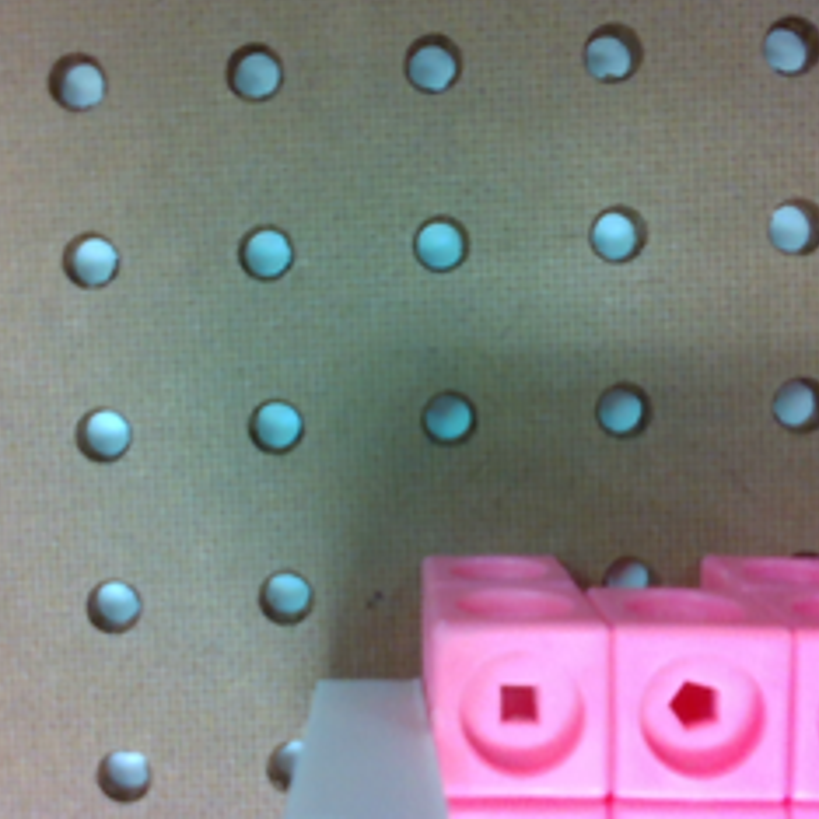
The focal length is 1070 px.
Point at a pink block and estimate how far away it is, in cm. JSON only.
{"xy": [701, 656], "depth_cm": 11.9}
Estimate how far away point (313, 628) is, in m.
0.159
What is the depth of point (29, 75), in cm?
15.5
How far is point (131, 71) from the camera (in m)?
0.155
